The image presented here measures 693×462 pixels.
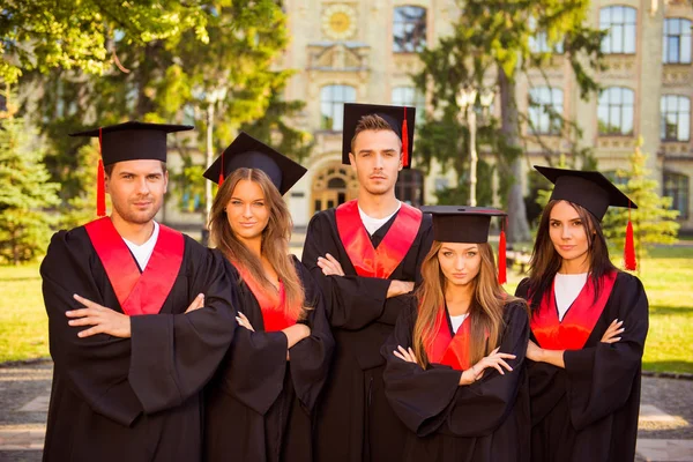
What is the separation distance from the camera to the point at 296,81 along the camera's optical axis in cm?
3975

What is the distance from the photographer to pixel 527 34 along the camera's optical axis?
27.6 meters

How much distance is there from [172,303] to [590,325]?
2179 millimetres

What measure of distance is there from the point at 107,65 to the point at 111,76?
40.5ft

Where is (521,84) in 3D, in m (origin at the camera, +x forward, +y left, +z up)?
(40.81, -8.09, 6.76)

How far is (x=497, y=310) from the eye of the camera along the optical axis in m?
4.49

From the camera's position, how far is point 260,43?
23.0 m

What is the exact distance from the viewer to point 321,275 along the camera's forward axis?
16.6ft

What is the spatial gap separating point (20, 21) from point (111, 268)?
23.7 ft

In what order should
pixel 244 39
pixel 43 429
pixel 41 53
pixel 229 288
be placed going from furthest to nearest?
pixel 244 39 > pixel 41 53 > pixel 43 429 > pixel 229 288

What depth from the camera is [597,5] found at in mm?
40000

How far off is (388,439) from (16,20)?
298 inches

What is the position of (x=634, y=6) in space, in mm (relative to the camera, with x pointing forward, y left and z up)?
(40250, -13146, 10248)

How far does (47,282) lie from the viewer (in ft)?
13.4

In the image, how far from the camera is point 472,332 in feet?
14.7

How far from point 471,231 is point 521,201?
97.7 feet

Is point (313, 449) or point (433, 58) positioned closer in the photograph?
point (313, 449)

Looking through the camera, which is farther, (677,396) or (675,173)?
(675,173)

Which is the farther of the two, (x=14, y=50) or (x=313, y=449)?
(x=14, y=50)

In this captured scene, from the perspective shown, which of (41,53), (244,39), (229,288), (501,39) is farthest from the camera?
(501,39)

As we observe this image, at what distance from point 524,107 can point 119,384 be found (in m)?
39.0

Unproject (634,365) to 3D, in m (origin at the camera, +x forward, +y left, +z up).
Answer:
(4.52, -1.48, -0.69)

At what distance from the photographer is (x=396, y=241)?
17.0 feet
